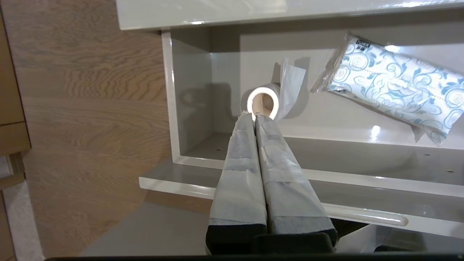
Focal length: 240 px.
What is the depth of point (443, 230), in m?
0.247
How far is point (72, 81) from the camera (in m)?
1.133
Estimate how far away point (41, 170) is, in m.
1.366
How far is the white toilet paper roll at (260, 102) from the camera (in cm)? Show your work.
Real span ≈ 5.2 cm
Endpoints: (247, 102), (278, 102)
Span in pixels = 278 − 247 = 31 px
Distance from the camera = focal length × real span ÷ span in pixels = 240 × 5.2 ÷ 31 = 40.3 cm
